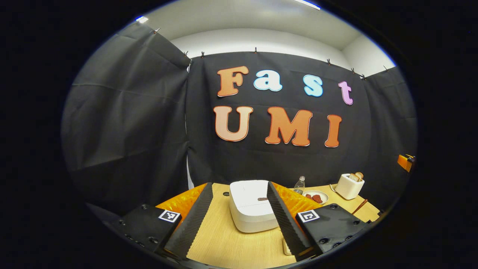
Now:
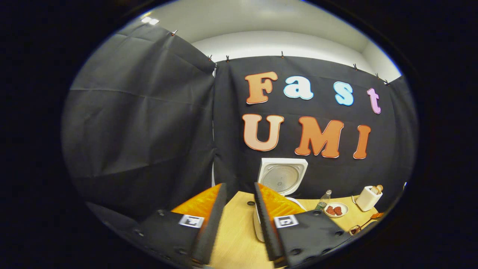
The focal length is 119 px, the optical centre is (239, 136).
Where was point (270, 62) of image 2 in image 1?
[243, 58]
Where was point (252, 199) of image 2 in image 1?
[227, 189]
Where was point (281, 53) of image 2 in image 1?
[255, 49]
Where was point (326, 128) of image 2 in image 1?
[295, 117]
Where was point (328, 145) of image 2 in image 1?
[298, 134]
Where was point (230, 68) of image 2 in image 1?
[204, 63]
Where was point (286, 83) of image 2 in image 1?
[257, 77]
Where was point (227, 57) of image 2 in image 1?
[203, 53]
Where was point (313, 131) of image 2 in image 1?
[282, 120]
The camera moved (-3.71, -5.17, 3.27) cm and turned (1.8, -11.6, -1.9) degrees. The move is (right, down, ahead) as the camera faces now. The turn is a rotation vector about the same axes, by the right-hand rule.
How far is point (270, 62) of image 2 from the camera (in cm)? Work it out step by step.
Same point in image 1: (243, 58)
Lens distortion: too large to triangulate
Estimated depth ≈ 86.8 cm
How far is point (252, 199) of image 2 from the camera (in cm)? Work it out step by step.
Same point in image 1: (227, 189)
Lens distortion: too large to triangulate
Estimated depth ≈ 77.6 cm
